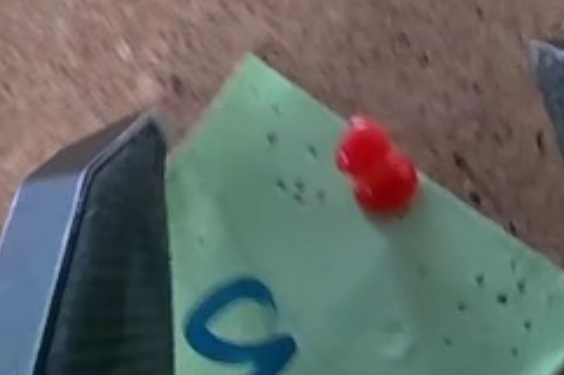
Let me check the distance from the red pushpin to the green note. Spell it out.
two centimetres
